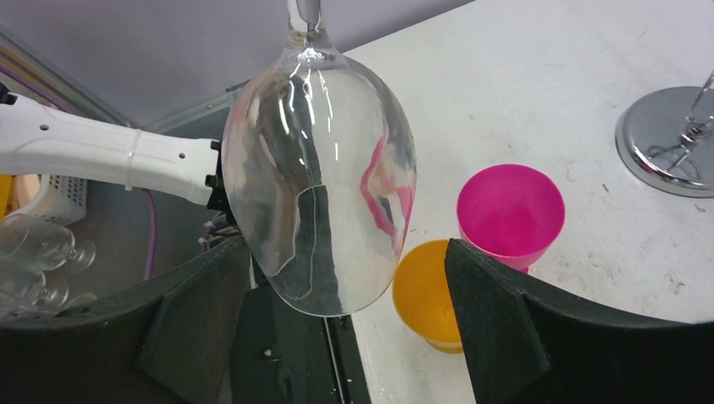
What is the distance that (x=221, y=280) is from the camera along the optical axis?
116 millimetres

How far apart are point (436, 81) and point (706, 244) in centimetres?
39.0

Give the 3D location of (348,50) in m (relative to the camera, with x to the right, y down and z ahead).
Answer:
(-0.011, -0.278, 0.670)

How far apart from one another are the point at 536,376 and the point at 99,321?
3.41 inches

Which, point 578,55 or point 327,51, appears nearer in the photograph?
point 327,51

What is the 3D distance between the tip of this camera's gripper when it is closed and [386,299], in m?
0.321

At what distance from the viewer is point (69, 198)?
602 mm

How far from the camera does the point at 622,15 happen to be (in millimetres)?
535

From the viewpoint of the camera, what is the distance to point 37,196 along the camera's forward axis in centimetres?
55.0

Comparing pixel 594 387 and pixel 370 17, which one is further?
pixel 370 17

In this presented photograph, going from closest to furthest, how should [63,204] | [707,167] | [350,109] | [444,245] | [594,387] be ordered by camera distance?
[594,387] < [350,109] < [444,245] < [707,167] < [63,204]

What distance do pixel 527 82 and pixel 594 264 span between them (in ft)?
0.898

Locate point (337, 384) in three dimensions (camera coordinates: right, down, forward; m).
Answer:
(-0.020, 0.215, 0.427)

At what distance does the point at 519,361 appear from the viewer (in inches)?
3.32

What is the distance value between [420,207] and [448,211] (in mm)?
37

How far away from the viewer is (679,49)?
49.1 cm

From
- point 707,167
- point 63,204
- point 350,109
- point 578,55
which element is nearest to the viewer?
point 350,109

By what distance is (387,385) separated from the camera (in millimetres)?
413

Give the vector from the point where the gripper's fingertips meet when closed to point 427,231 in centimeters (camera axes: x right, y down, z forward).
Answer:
(9.8, 2.0, 32.7)

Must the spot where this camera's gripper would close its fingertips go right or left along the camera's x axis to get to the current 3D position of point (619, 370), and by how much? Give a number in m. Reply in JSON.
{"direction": "right", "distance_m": 0.043}

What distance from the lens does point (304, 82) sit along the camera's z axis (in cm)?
9.1

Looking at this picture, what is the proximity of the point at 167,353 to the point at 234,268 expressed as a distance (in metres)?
0.047

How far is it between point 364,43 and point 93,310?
67.1cm

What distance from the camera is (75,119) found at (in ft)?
1.169

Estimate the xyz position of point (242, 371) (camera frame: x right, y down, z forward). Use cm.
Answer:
(-14.0, 21.4, 45.6)

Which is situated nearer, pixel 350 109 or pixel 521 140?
pixel 350 109

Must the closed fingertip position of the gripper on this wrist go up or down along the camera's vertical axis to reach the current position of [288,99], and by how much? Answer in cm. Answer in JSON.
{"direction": "up", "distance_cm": 4.3}
